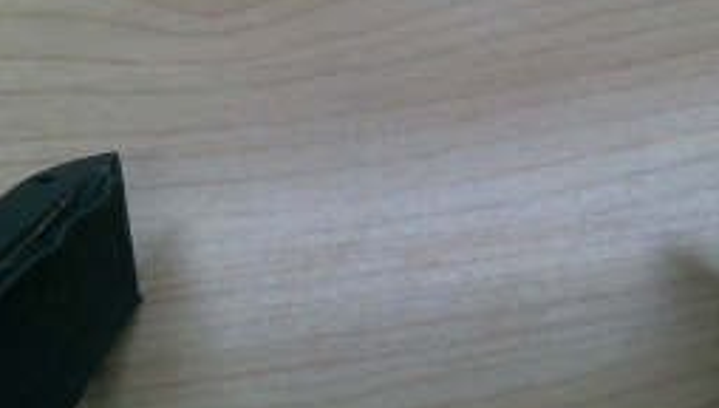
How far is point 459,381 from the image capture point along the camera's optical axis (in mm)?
92

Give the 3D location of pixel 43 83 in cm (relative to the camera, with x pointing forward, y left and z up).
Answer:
(11.4, 5.9, 2.2)

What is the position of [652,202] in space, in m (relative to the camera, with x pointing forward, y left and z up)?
(0.102, -0.049, 0.000)

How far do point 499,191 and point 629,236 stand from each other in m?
0.022

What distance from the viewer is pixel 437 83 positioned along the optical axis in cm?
11.1

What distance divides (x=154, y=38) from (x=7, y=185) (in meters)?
0.037

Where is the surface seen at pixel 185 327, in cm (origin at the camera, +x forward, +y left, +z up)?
(9.6, 2.7, -1.9)

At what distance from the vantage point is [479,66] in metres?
0.112

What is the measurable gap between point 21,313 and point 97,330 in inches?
0.59

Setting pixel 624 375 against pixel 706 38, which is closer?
pixel 624 375

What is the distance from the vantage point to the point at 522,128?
0.107 m

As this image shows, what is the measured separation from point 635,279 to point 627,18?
5.1cm

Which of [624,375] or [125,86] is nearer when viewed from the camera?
[624,375]

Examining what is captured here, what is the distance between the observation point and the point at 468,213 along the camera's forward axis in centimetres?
10.2

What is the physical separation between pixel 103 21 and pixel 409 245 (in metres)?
0.074

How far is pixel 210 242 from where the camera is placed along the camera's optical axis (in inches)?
4.00

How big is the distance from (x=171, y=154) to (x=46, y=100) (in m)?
0.027

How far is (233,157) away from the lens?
0.107 m

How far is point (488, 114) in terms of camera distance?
109 millimetres

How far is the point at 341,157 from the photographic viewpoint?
0.106 meters

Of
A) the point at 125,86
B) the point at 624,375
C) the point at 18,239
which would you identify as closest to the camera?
the point at 18,239

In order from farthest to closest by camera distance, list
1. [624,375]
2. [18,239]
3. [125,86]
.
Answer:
1. [125,86]
2. [624,375]
3. [18,239]
